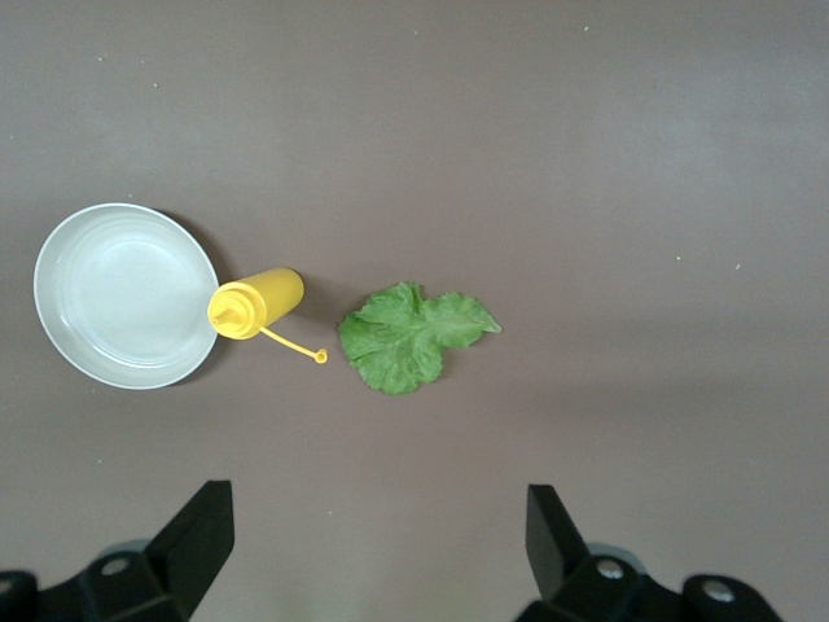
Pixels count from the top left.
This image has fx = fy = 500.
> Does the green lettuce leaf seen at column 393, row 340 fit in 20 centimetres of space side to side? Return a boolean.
True
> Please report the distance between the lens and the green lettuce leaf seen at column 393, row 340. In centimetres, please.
Approx. 53.5 centimetres.
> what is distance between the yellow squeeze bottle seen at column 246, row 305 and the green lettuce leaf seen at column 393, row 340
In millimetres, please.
Approx. 182 millimetres.
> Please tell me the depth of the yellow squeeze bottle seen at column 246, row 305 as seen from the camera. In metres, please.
Approx. 0.392 metres.
